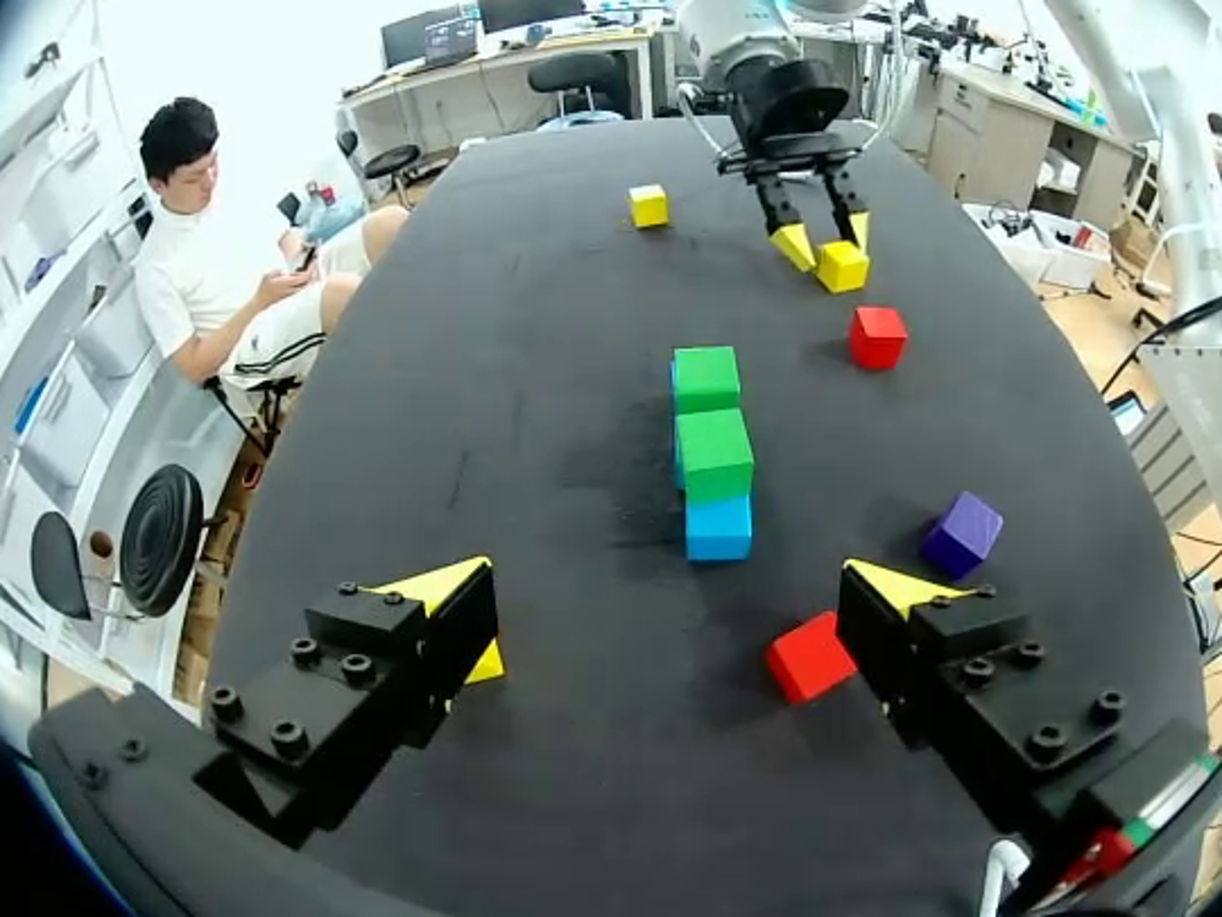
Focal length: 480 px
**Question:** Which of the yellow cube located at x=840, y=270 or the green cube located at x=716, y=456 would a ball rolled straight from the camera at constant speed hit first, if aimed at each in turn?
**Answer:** the green cube

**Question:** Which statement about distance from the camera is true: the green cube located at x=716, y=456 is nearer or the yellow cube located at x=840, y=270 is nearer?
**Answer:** the green cube is nearer

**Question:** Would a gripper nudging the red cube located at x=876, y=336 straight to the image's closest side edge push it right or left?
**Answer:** right

